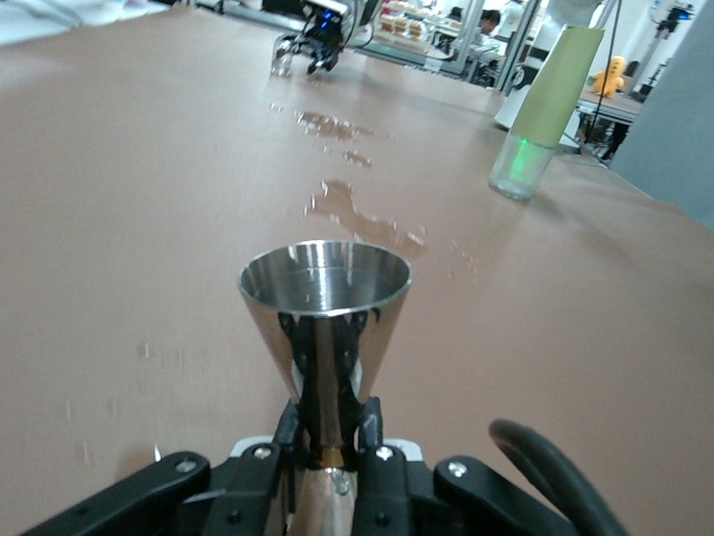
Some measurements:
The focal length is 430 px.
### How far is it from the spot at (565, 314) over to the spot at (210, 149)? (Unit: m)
About 0.437 m, straight-line.

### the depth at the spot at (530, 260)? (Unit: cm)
Approximately 48.8 cm.

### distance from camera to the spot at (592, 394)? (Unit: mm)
Roughly 323 mm.

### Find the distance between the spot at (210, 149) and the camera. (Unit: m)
I'd estimate 0.523 m.

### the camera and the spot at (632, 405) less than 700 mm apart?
yes

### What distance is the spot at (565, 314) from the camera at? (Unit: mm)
Roughly 409 mm from the viewpoint.

